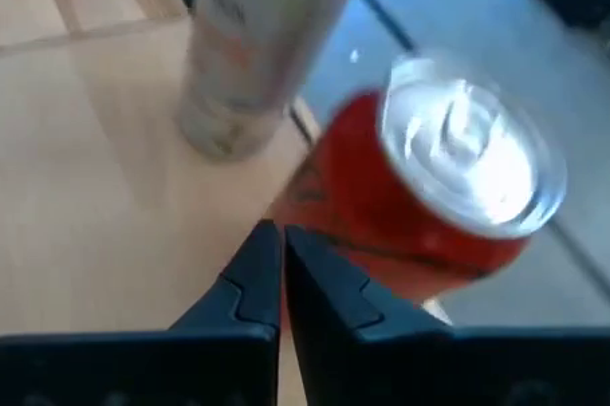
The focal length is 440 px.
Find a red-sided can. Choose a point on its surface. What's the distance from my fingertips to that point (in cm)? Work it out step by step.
Where the fingertips would meet: at (290, 241), depth ~ 10.9 cm
Red-sided can: at (427, 184), depth ~ 10.3 cm
Forward = object depth - fingertip depth = 10.3 - 10.9 = -0.6 cm
Right of the fingertips ~ 3.2 cm
Down from the fingertips ~ -1.4 cm
Straight-line distance = sqrt(forward**2 + right**2 + down**2) = sqrt((-0.6)**2 + 3.2**2 + (-1.4)**2) = 3.5 cm
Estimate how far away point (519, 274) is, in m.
1.32
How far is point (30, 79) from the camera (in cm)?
23.1
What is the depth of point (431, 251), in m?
0.11
